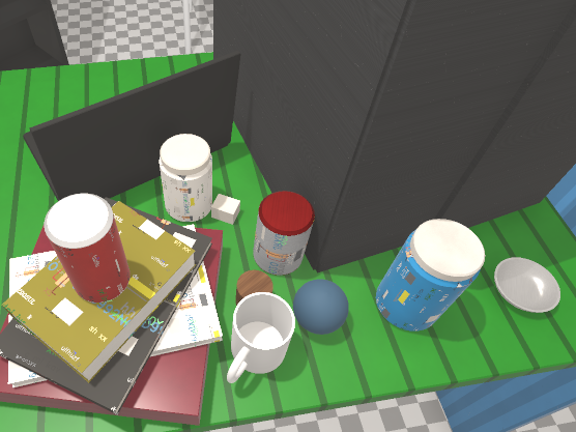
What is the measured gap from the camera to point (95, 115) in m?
0.581

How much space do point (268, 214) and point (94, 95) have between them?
0.491 metres

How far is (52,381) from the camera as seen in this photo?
0.491 m

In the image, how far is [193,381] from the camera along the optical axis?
1.745 ft

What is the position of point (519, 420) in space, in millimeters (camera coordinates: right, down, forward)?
(479, 431, 1054)

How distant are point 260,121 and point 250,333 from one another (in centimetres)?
32.6

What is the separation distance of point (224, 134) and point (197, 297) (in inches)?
12.76

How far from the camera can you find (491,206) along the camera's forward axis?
753 millimetres

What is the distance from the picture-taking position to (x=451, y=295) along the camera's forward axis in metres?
0.579

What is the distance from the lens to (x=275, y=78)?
645mm

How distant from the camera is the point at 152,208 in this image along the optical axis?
729 mm

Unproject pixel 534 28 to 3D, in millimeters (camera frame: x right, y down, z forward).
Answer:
(217, -168, 465)

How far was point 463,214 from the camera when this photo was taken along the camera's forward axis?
73.0 centimetres

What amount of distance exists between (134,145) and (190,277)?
0.228 metres

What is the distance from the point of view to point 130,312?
504 millimetres

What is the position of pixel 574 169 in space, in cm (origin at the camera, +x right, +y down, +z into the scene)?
(46.6, -7.6, 85.8)

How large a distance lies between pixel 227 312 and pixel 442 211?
33.3cm
